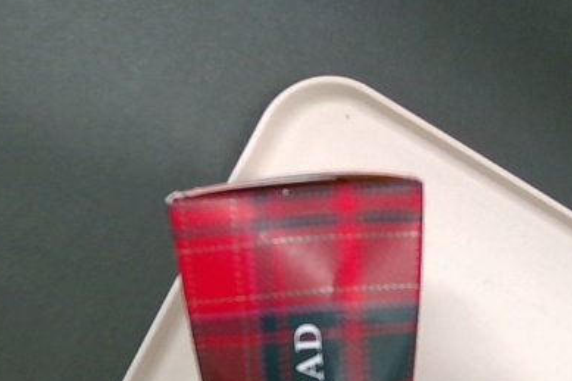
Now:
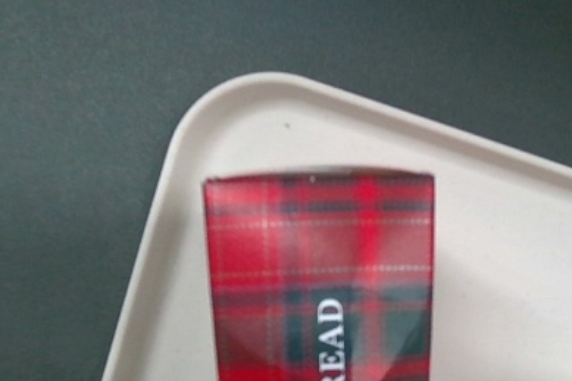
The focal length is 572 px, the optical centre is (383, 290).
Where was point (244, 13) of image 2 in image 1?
[332, 28]
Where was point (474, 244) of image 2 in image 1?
[460, 231]
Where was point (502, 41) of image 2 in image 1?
[512, 89]
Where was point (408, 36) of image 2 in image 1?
[446, 70]
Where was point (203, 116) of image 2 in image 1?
[289, 98]
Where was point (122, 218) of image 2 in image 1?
[213, 157]
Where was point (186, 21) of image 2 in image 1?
[289, 24]
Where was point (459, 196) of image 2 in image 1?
[457, 194]
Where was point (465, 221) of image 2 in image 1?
[457, 213]
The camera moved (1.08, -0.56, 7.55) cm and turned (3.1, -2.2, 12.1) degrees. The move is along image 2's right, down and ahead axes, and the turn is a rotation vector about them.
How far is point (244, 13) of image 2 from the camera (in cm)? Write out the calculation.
In image 1: (332, 28)
Lens distortion: small
Without the rotation = (332, 28) rotated by (-3.1, 2.2, -12.1) degrees = (306, 79)
Shift in y = 79 − 13 = 66 px
Pixels from centre = 79 − 290 = -211 px
Depth = (focal length × move down − pixels from centre × move ahead) / shift = (572 × (-0.56) − (-211) × 7.55) / 66 = (-320.32 − (-1593.05)) / 66 = 1272.73 / 66 = 19.3 cm
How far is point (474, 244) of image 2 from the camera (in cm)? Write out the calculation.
In image 1: (460, 231)
Lens distortion: small
Without the rotation = (460, 231) rotated by (-3.1, 2.2, -12.1) degrees = (471, 245)
Shift in x = 471 − 474 = -3 px, too small to triangulate
Depth ≈ 20.5 cm
